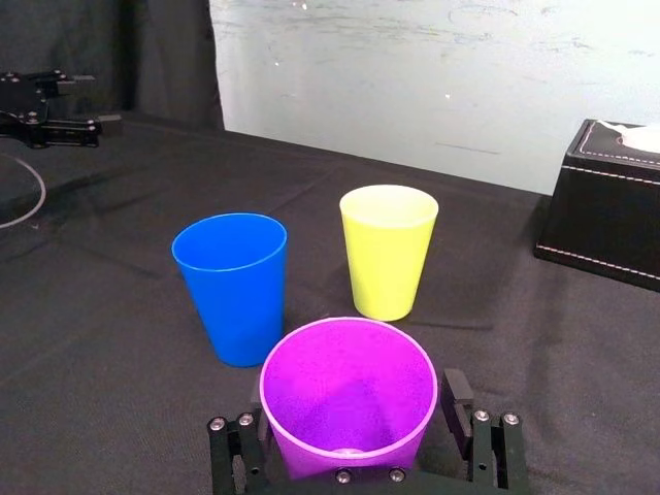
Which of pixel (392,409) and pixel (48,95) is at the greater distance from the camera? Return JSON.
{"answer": "pixel (48,95)"}
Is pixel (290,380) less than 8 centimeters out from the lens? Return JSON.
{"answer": false}
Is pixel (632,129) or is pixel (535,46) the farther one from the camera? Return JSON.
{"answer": "pixel (535,46)"}
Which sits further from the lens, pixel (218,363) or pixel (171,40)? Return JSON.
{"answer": "pixel (171,40)"}
